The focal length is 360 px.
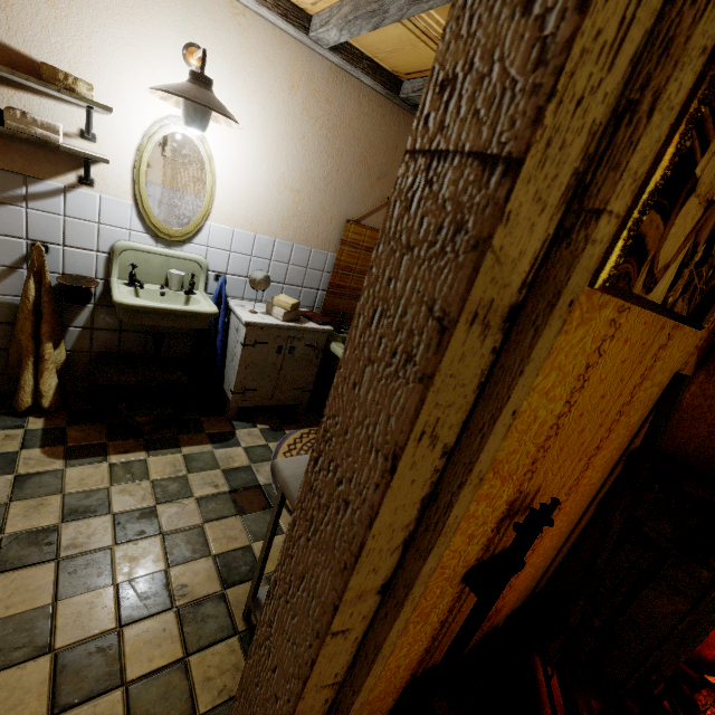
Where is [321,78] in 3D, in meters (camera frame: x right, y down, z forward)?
(-0.27, -2.08, 2.66)

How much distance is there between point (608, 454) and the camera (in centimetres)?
141

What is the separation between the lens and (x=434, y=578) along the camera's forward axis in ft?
3.07

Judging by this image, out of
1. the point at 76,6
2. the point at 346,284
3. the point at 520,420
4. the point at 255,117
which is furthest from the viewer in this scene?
the point at 346,284

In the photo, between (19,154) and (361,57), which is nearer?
(19,154)

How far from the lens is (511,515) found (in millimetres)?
1062

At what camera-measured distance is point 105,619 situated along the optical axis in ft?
4.86

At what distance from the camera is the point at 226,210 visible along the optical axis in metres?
2.71

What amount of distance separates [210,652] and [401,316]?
1722mm

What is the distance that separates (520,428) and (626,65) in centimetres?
63

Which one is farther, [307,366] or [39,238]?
[307,366]

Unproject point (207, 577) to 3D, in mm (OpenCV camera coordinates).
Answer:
(-740, 1082, 1762)

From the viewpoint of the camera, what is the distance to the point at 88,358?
2646mm

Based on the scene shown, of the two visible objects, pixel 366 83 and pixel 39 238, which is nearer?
pixel 39 238

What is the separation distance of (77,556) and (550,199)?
2.27m

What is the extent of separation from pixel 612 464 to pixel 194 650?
1931 millimetres

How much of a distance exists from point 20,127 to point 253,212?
1346 millimetres

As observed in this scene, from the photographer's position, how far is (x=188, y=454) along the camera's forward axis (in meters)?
2.48

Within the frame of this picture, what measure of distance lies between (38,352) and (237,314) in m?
1.28

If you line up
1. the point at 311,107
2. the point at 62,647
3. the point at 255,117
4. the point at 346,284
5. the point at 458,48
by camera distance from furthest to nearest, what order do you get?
the point at 346,284, the point at 311,107, the point at 255,117, the point at 62,647, the point at 458,48

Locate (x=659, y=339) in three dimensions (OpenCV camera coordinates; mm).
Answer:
(920, -56, 1088)

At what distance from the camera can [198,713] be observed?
4.29 ft

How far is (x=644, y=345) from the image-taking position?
1.03m
